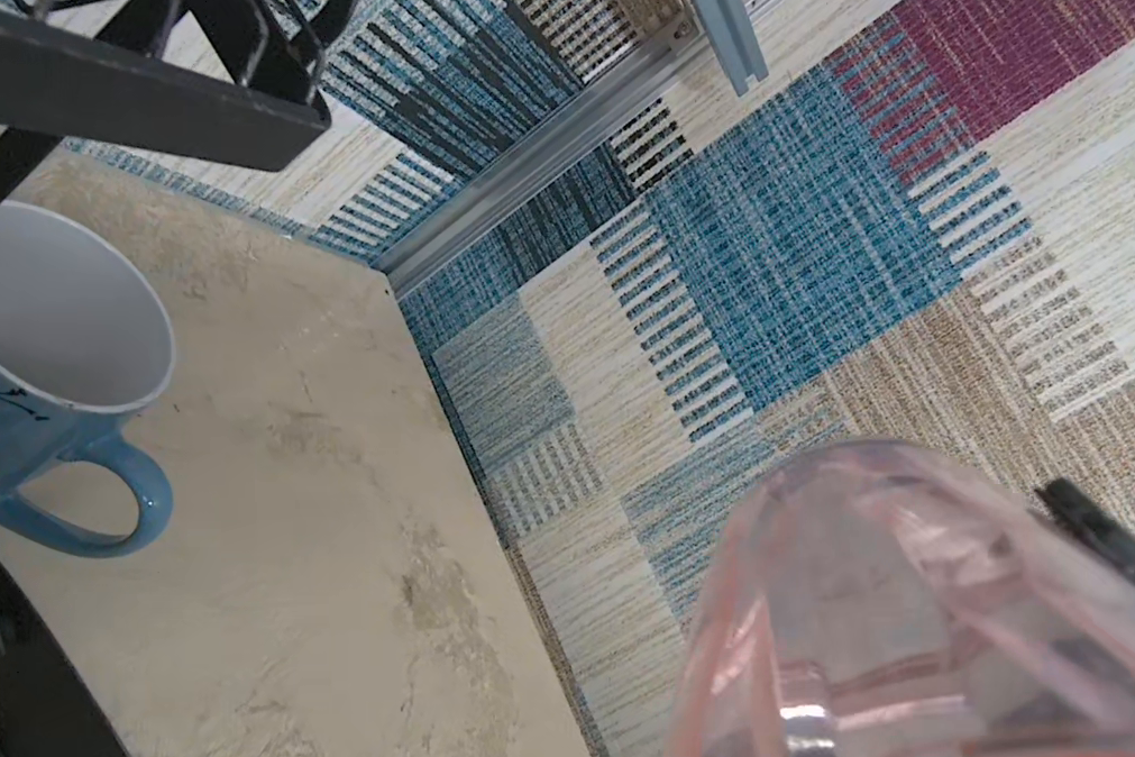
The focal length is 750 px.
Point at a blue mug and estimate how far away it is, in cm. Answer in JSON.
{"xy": [39, 397], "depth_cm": 24.1}
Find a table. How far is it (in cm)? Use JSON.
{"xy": [309, 582], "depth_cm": 45.1}
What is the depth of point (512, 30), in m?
0.590
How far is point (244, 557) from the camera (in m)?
0.419
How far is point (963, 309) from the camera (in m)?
0.593
